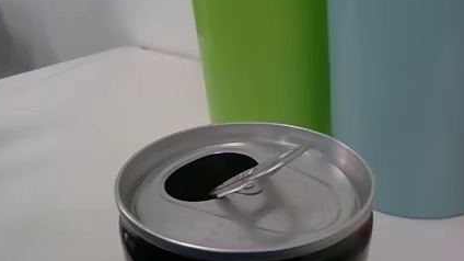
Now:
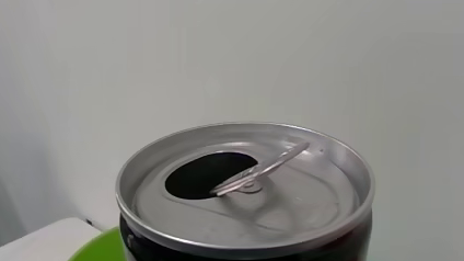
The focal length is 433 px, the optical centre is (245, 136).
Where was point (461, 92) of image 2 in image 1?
out of view
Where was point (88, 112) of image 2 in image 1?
out of view
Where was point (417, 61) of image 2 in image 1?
out of view
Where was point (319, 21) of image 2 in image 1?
out of view
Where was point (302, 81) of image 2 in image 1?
out of view
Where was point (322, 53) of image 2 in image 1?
out of view
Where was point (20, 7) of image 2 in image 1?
out of view
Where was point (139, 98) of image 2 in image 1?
out of view
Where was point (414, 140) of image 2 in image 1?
out of view
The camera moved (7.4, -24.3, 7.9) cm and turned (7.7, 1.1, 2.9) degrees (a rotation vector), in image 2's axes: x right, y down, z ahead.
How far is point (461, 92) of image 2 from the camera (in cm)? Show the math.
Match in image 1: out of view, so can't triangulate
Depth by eye ≈ 32.2 cm
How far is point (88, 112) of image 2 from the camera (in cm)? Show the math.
Match in image 1: out of view, so can't triangulate
Depth by eye ≈ 73.8 cm
